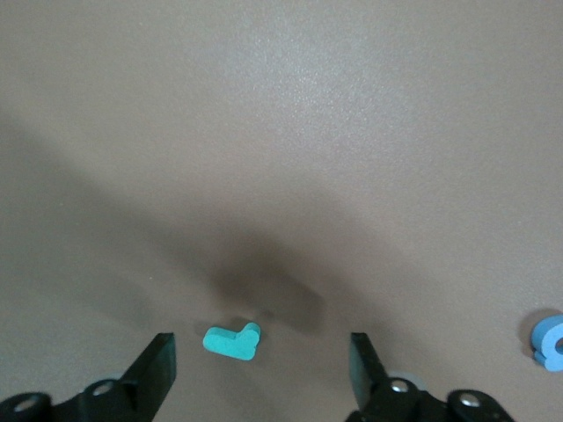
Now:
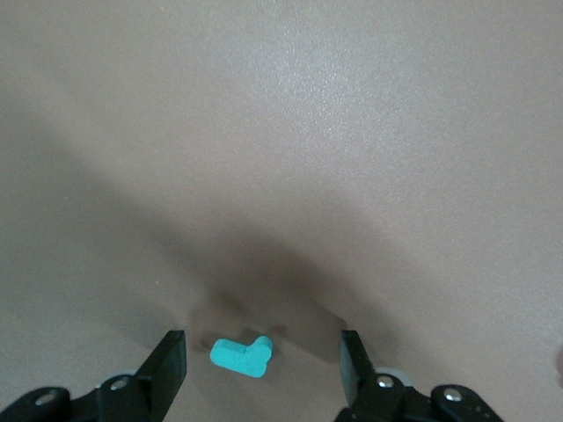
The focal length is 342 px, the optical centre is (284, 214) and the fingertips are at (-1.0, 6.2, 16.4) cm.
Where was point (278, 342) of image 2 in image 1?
[265, 327]
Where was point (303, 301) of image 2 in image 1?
[288, 289]
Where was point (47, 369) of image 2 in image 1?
[54, 365]
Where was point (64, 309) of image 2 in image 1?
[66, 307]
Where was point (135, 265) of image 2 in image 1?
[128, 263]
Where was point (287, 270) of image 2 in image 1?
[271, 261]
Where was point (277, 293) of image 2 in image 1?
[263, 282]
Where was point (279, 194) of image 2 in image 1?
[259, 192]
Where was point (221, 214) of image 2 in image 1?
[206, 212]
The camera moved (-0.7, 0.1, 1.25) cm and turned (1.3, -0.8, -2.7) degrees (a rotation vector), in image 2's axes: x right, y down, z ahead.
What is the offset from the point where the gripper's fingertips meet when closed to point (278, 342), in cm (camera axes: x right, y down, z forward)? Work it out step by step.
In image 1: (265, 327)
Lens distortion: small
Without the rotation = (265, 327) rotated by (-1.3, 0.8, 2.7) degrees = (264, 335)
Disparity in x = 264 − 278 = -14 px
Pixels from centre = 264 − 284 = -20 px
Depth = (focal length × move right − pixels from centre × move ahead) ÷ disparity = (342 × (-0.7) − (-20) × 1.25) ÷ (-14) = (-239.4 − (-25)) ÷ (-14) = -214.4 ÷ (-14) = 15.3 cm
Right of the camera = (x − centre x) × depth ÷ focal length = (278 − 284) × 15.3 ÷ 342 = -0.3 cm
Down from the camera = (y − centre y) × depth ÷ focal length = (342 − 214) × 15.3 ÷ 342 = 5.7 cm
From the fingertips = (right, down, depth) − fingertips = (-0.3, 5.7, 15.3) − (-1.0, 6.2, 16.4) = (0.7, -0.5, -1.1) cm
Between the fingers? yes
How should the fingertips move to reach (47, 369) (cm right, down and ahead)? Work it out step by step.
In image 1: (54, 365)
Lens distortion: small
Without the rotation = (54, 365) rotated by (-1.3, 0.8, 2.7) degrees = (52, 362)
Disparity in y = 362 − 369 = -7 px, too small to triangulate
Estimated depth ≈ 16.2 cm
Right of the camera = (x − centre x) × depth ÷ focal length = (47 − 284) × 16.2 ÷ 342 = -11.2 cm
Down from the camera = (y − centre y) × depth ÷ focal length = (369 − 214) × 16.2 ÷ 342 = 7.3 cm
From the fingertips = (right, down, depth) − fingertips = (-11.2, 7.3, 16.2) − (-1.0, 6.2, 16.4) = (-10.2, 1.1, -0.2) cm
Between the fingers? no
